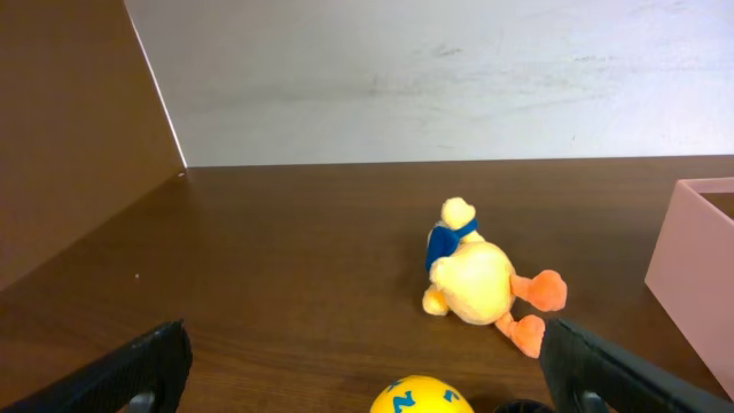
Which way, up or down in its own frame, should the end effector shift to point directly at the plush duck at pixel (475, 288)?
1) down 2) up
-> 1) down
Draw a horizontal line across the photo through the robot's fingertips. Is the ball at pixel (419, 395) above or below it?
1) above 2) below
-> 2) below
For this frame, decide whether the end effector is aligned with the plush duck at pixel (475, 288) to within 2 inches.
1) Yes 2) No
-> 2) No
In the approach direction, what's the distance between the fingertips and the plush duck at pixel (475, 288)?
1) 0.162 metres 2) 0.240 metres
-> 1) 0.162 metres
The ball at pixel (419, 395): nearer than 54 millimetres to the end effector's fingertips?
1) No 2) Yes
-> 1) No
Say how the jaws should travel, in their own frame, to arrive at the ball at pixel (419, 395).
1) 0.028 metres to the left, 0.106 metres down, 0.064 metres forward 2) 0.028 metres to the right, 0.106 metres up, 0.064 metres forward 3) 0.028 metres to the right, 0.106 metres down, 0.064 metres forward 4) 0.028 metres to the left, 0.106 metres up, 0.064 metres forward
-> 3) 0.028 metres to the right, 0.106 metres down, 0.064 metres forward
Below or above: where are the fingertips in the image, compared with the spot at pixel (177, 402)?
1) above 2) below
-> 1) above
